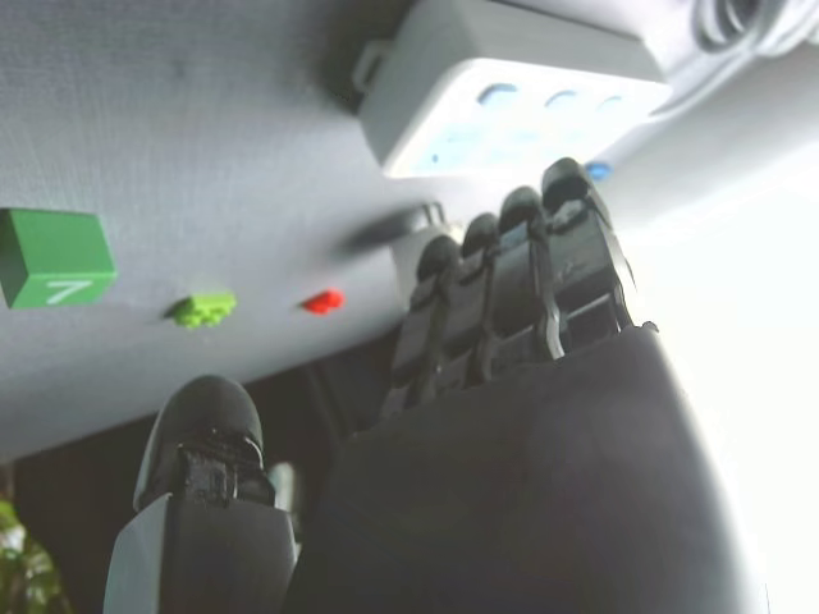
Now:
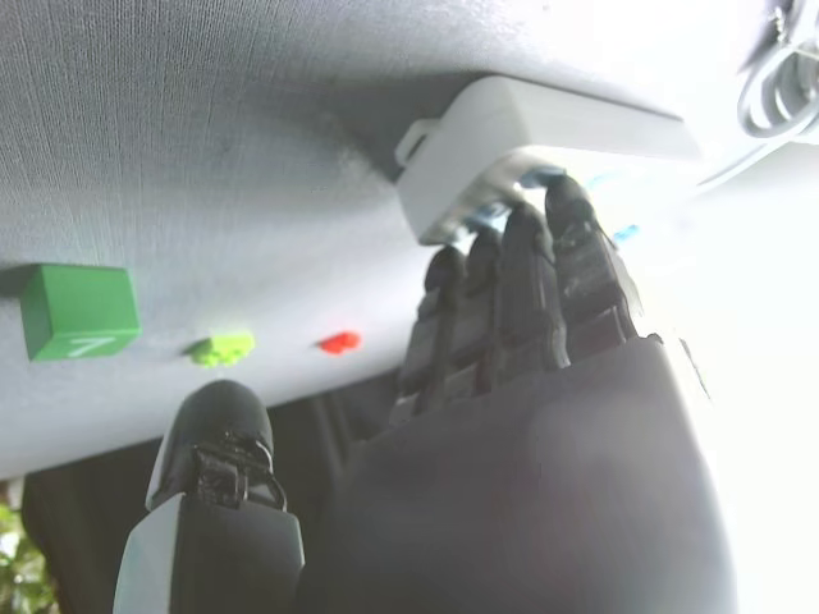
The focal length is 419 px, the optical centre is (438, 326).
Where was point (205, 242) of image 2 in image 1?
[172, 183]
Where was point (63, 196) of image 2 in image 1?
[24, 129]
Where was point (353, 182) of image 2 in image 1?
[314, 111]
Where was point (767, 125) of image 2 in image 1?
[721, 39]
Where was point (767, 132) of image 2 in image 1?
[722, 47]
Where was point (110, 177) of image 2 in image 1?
[69, 106]
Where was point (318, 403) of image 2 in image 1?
[309, 371]
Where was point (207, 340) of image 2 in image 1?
[188, 300]
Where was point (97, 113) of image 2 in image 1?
[49, 32]
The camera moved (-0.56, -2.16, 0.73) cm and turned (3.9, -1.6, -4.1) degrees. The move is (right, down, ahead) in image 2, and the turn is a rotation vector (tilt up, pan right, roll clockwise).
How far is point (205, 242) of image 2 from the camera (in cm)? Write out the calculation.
In image 1: (172, 183)
Lens distortion: small
With the camera's turn undone = (172, 183) rotated by (-3.9, 1.6, 4.1) degrees = (203, 199)
Disparity in y = 199 - 242 = -43 px
Pixels from centre = 199 - 326 = -127 px
Depth = (focal length * move down - pixels from centre * move ahead) / disparity = (419 * (-2.16) - (-127) * 0.73) / (-43) = (-905.04 - (-92.71)) / (-43) = -812.33 / (-43) = 18.9 cm
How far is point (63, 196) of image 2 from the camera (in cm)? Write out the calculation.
In image 1: (24, 129)
Lens distortion: too large to triangulate
Depth ~ 12.7 cm
